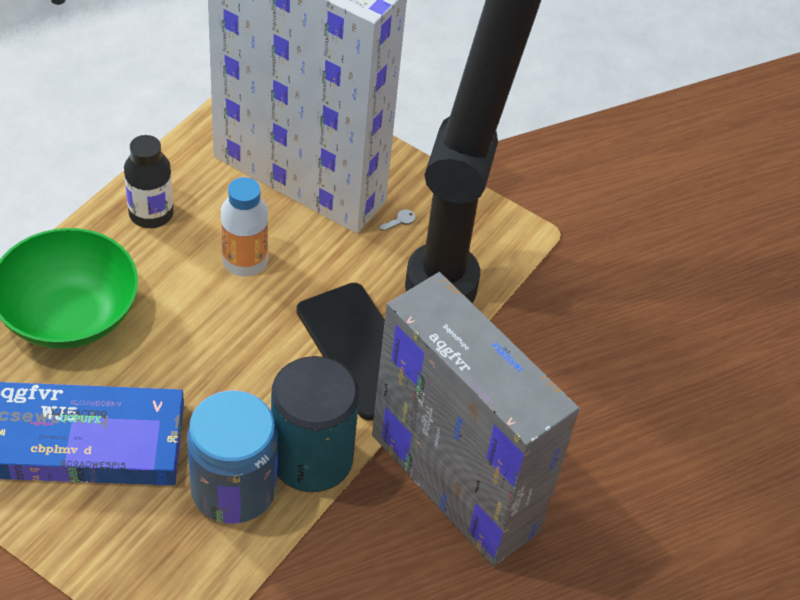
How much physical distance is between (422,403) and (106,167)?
4.829ft

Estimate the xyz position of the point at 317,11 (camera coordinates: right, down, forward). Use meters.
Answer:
(-0.073, -0.254, 1.267)

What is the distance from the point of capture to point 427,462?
1239mm

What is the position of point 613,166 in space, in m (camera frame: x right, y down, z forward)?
(0.230, -0.144, 1.546)

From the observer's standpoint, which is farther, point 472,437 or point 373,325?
point 373,325

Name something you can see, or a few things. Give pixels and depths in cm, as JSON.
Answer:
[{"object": "can", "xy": [315, 422], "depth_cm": 118.1}]

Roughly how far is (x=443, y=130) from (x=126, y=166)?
12.92 inches

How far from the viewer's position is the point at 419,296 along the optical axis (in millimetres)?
1160

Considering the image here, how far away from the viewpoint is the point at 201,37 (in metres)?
2.749

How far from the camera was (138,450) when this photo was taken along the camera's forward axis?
1249mm

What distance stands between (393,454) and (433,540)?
88 mm

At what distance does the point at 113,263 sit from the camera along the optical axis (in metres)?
1.375

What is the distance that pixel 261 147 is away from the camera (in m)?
1.447

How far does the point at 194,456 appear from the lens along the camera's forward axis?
1.180 meters

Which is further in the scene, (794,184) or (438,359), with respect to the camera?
(794,184)

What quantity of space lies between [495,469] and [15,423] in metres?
0.429

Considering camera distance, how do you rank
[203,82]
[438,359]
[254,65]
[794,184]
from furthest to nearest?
[203,82]
[794,184]
[254,65]
[438,359]

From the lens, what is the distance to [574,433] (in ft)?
4.361
